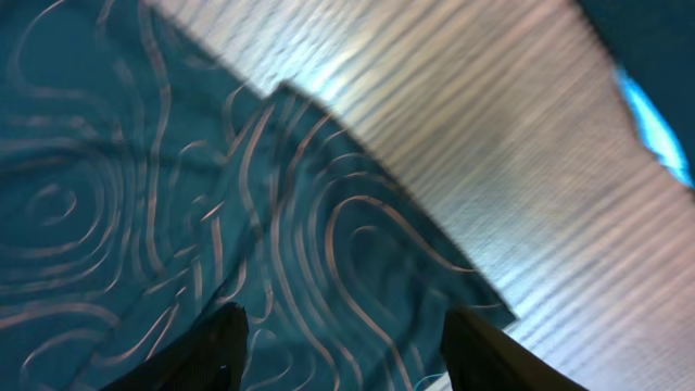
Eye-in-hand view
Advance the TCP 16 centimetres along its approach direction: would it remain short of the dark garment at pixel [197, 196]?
Nope.

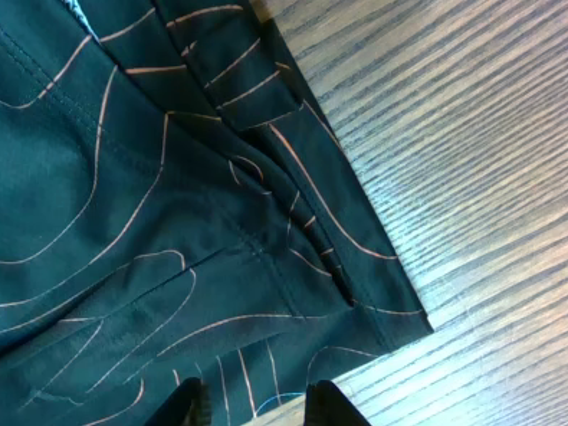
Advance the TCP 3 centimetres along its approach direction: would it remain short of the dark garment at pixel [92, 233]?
Yep.

